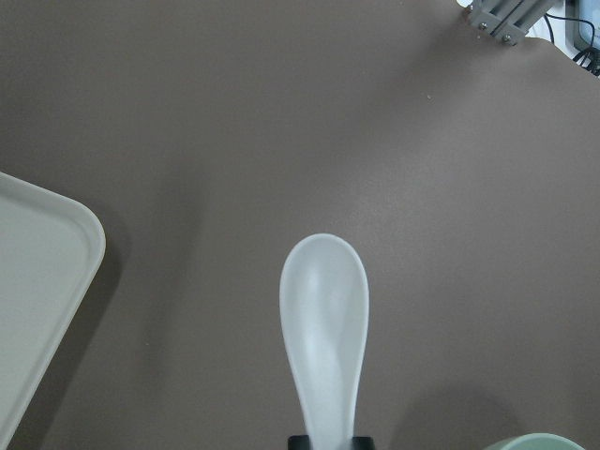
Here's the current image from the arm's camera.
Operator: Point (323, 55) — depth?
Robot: 0.419 m
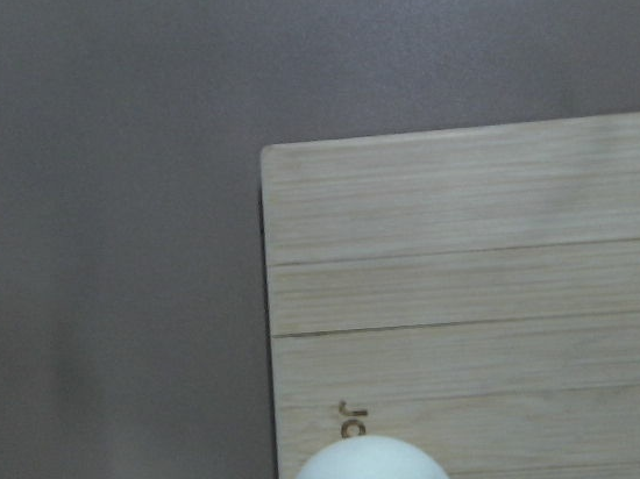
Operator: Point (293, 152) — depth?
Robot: 0.181 m
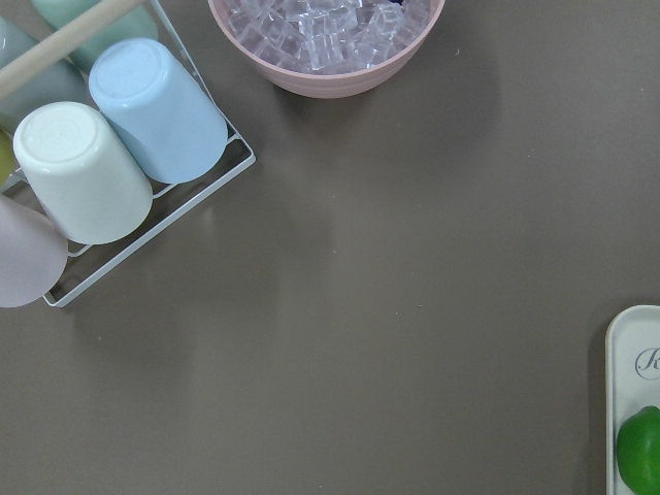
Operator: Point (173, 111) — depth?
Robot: 0.314 m
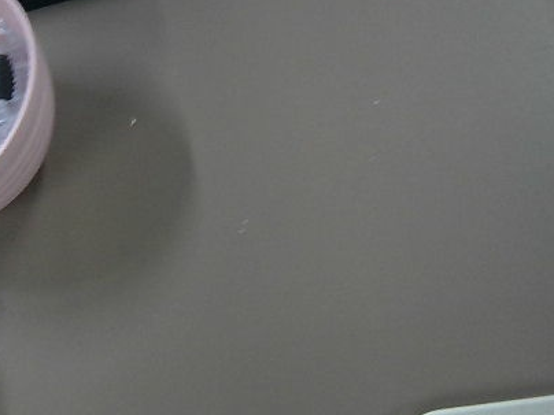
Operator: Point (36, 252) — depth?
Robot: 0.451 m
